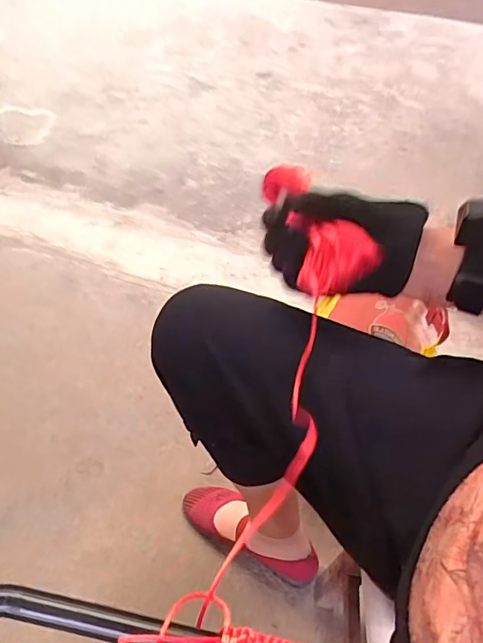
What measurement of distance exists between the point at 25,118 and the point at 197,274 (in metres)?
0.90

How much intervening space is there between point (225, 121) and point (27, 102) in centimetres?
69.1

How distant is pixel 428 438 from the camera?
419 mm

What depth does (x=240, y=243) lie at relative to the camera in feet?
4.38

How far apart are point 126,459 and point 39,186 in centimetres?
95.2

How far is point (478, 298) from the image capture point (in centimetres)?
42.7

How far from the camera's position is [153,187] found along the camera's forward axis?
148.4 cm

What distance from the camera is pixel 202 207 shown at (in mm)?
1451

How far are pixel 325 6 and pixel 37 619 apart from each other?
2.36 meters

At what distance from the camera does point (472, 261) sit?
0.42 meters

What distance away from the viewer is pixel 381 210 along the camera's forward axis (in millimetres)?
438

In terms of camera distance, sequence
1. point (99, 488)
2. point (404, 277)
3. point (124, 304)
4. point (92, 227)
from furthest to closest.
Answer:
point (92, 227)
point (124, 304)
point (99, 488)
point (404, 277)

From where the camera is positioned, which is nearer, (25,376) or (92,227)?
(25,376)

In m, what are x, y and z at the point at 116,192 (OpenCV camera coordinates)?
(-0.373, -0.363, 1.452)

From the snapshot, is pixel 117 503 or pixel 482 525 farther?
pixel 117 503

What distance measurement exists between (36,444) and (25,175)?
94.2 centimetres

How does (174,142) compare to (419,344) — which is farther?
(174,142)

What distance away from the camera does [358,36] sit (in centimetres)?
194.7

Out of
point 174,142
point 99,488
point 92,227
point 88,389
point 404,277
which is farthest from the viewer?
point 174,142

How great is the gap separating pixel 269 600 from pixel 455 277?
22.78 inches

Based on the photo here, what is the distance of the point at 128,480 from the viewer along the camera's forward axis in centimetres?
82.9

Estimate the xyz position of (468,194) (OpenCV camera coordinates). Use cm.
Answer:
(60.3, -32.6, 143.9)

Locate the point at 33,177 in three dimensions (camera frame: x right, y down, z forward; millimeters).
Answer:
(-628, -421, 1476)
